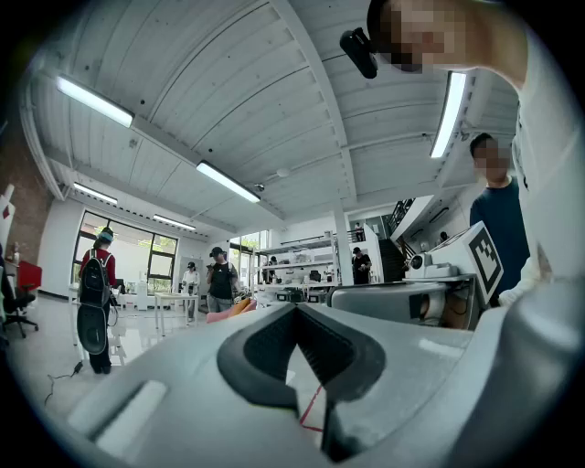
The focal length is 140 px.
**Estimate the real-world distance between point x=212, y=281 and point x=286, y=205. No need to be exact.**
approx. 8 feet

**Estimate the real-world distance between point x=364, y=164 and point x=396, y=212. No need to be exact.**
approx. 19 feet

**Estimate the real-world distance between point x=196, y=247 and point x=318, y=214. No need to be exact.**
approx. 16 feet

**Check whether the distance from the camera to point x=318, y=214 is below 7 feet. Answer yes or no.**
no

**what depth is point x=286, y=205 at
No need to be exact.**
approx. 11 feet

**Estimate the distance between the camera and point x=364, y=164. No need to be exact.**
approx. 7 feet

**Say the depth of point x=196, y=247. No need to be exact.**
approx. 16 feet

**How much greater is the camera distance to point x=396, y=212 than to point x=212, y=281? No need to be exact.**
approx. 13 feet

